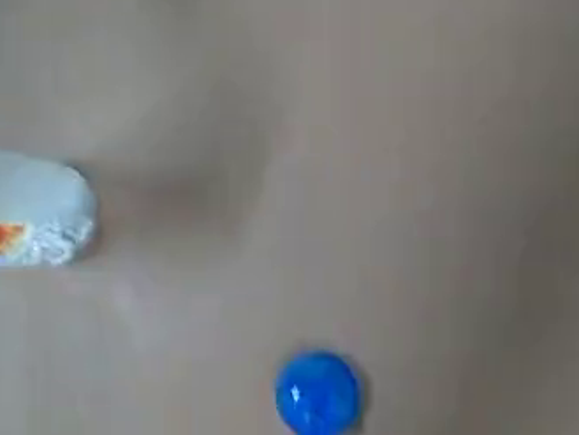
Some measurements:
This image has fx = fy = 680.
the spot at pixel (439, 233) camera distance	0.499 metres
larger camera distance the spot at pixel (541, 203) or the spot at pixel (74, 152)	The spot at pixel (74, 152)
camera range to the spot at pixel (197, 275)	0.564 metres
the spot at pixel (542, 110) depth	0.480 metres
the spot at pixel (131, 161) z-depth	0.592 metres
the spot at pixel (463, 208) camera depth	0.494 metres
